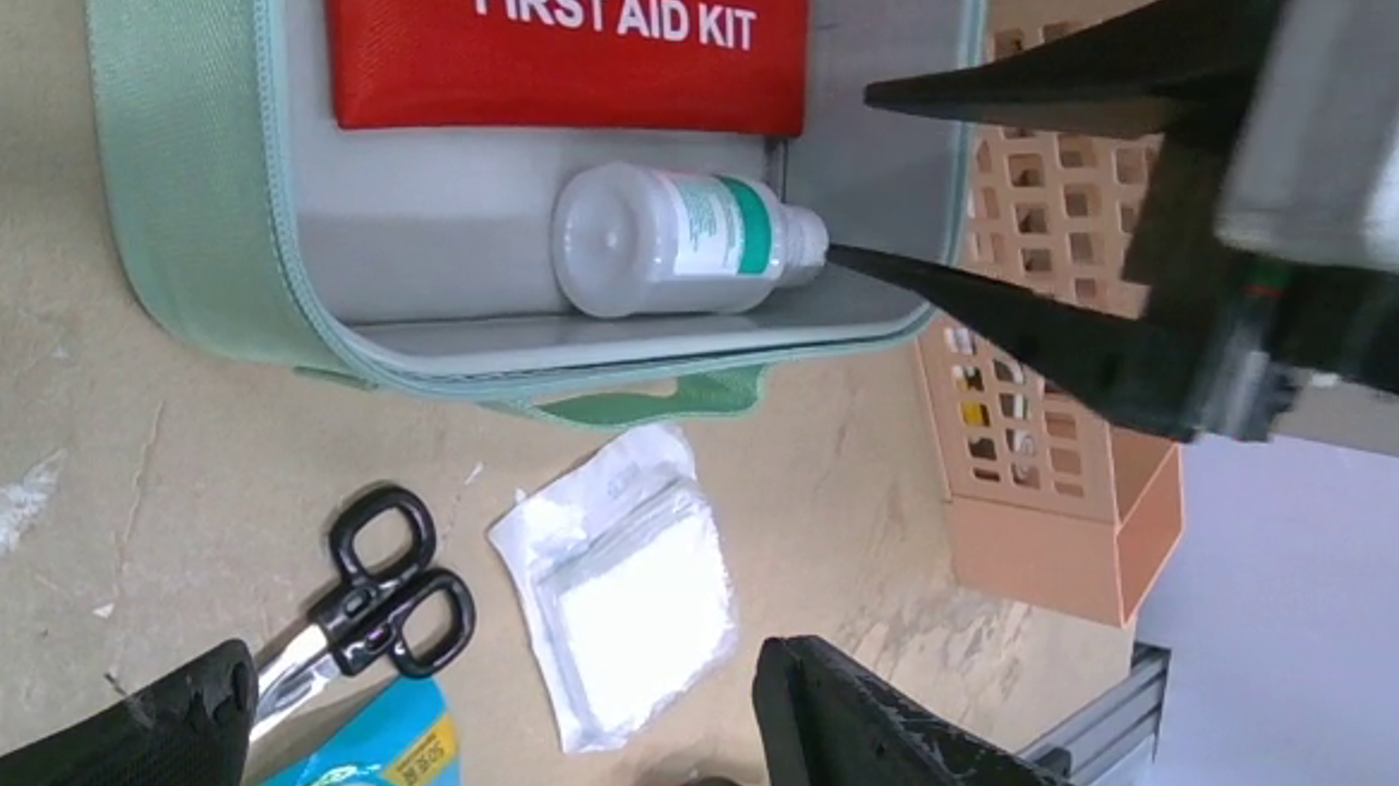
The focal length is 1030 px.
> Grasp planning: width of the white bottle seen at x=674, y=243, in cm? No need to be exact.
Around 4 cm across.
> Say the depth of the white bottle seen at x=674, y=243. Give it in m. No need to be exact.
The depth is 0.30 m.
